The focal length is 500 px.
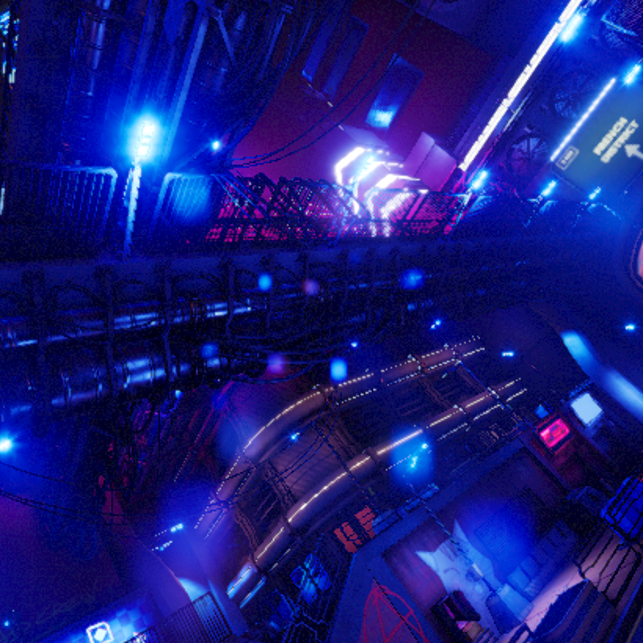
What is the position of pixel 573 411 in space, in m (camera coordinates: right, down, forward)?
(14.54, 5.25, 30.01)

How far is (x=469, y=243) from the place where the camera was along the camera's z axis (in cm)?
2396

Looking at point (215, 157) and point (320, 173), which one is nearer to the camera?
point (215, 157)

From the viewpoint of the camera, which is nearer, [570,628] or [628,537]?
[570,628]

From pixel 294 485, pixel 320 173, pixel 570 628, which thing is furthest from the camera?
pixel 320 173

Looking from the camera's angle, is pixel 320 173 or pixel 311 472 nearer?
pixel 311 472

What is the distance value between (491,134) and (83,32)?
38.2 meters

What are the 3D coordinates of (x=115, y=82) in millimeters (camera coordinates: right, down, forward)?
(-5738, -6617, 13588)

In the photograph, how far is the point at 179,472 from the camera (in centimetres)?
3523

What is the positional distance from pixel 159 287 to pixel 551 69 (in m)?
40.2

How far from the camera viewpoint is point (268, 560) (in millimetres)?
28886

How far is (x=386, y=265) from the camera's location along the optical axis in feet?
67.0

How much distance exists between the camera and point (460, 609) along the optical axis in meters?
16.6

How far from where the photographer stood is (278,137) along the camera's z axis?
66.3 m

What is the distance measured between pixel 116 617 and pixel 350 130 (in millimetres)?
48433

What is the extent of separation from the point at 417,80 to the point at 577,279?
3324 centimetres

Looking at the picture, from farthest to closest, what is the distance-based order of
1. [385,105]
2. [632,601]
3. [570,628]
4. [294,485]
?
[385,105] → [294,485] → [632,601] → [570,628]

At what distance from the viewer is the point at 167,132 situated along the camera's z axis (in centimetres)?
1214

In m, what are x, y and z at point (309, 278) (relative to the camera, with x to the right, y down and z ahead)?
(-0.42, -1.39, 16.21)

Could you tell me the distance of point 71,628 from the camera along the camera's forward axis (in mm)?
22085

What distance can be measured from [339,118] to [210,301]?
65.0 metres

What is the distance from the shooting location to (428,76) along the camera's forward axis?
55294mm

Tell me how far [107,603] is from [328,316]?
18.9 m
